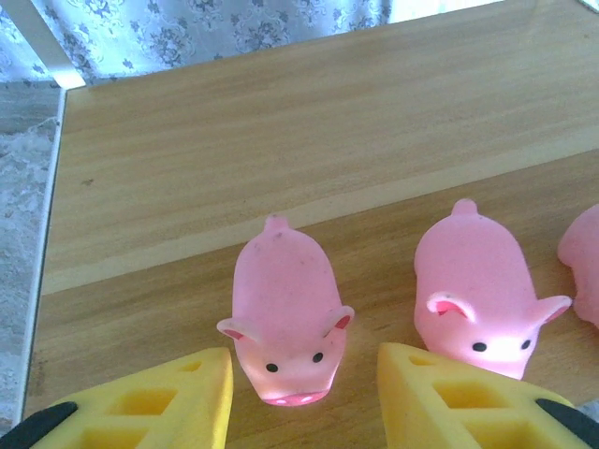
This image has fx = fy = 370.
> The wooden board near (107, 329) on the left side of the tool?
yep
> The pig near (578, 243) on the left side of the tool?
nope
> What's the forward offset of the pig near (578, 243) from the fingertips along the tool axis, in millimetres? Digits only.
26
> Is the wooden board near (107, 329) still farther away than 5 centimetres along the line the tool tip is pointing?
nope
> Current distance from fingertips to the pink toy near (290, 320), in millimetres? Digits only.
16
